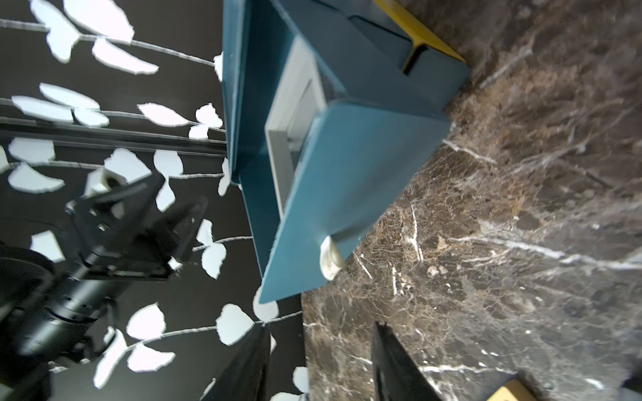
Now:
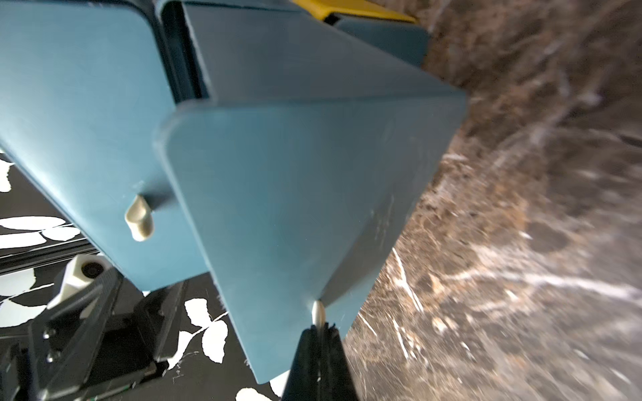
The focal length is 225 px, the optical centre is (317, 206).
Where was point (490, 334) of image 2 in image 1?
[470, 277]
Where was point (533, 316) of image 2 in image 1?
[502, 266]
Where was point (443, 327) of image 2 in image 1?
[435, 272]
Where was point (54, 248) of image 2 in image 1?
[77, 130]
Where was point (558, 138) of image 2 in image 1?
[556, 165]
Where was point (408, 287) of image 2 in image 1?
[416, 243]
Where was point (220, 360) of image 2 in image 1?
[215, 276]
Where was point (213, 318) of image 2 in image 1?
[214, 239]
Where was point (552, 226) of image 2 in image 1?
[534, 214]
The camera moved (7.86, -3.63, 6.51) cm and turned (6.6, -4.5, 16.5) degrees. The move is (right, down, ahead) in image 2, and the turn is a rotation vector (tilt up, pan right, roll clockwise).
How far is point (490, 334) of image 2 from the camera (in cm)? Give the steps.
In image 1: (470, 277)
Lens distortion: small, but non-square pixels can throw off triangulation
Estimated depth ≈ 15.1 cm
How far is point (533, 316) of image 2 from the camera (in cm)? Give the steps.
In image 1: (502, 266)
Lens distortion: small, but non-square pixels can throw off triangulation
Estimated depth ≈ 12.6 cm
